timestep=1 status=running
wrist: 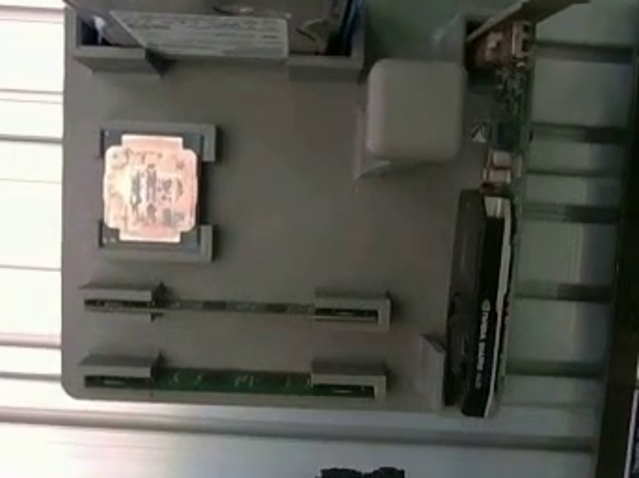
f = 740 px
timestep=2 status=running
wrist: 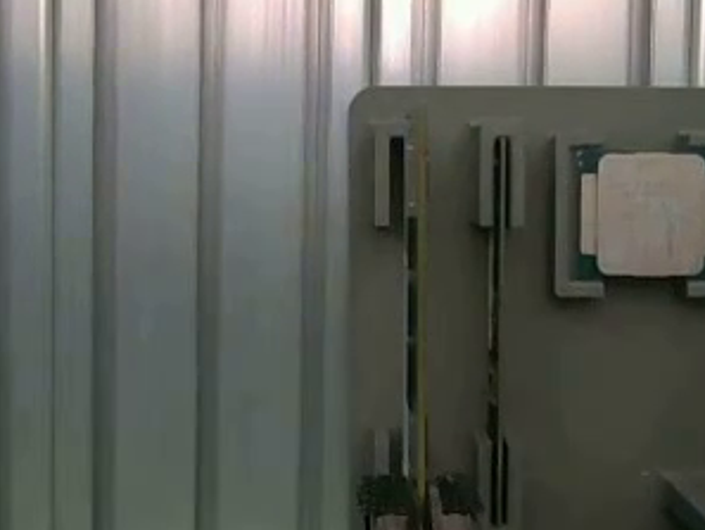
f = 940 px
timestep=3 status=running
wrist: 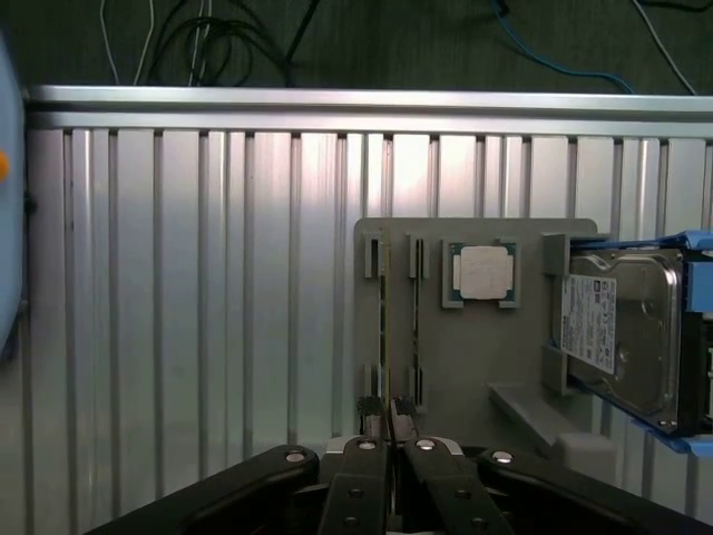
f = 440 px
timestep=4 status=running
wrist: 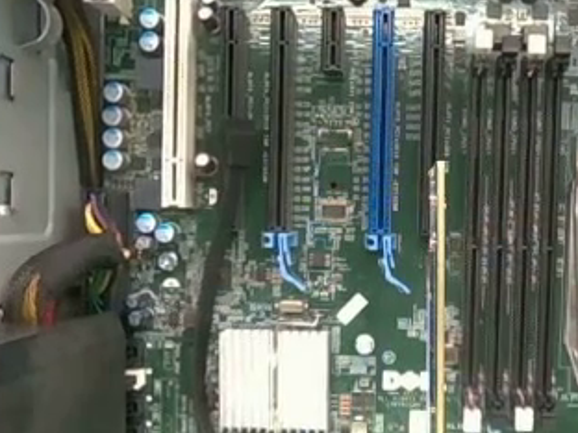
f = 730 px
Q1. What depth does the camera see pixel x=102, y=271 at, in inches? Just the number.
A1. 10.9

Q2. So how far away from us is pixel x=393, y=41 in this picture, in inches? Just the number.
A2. 11.6

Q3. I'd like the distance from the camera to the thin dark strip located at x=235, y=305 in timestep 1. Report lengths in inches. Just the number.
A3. 13.9

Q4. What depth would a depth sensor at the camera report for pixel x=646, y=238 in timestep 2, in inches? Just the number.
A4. 12.9

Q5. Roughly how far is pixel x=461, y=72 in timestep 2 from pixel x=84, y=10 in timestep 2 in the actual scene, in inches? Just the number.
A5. 5.6

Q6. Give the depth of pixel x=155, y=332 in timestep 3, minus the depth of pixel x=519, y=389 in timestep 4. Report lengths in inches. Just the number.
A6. 3.8

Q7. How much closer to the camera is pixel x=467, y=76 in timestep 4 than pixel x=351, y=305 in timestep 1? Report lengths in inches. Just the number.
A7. 1.9

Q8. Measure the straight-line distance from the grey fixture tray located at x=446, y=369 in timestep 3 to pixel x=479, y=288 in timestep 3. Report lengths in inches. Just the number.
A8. 3.0

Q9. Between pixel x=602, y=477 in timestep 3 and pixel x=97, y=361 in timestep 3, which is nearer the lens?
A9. pixel x=602, y=477 in timestep 3

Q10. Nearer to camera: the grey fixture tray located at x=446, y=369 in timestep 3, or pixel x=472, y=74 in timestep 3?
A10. grey fixture tray located at x=446, y=369 in timestep 3

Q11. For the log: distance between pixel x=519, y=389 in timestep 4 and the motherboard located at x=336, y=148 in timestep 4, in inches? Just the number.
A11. 4.9

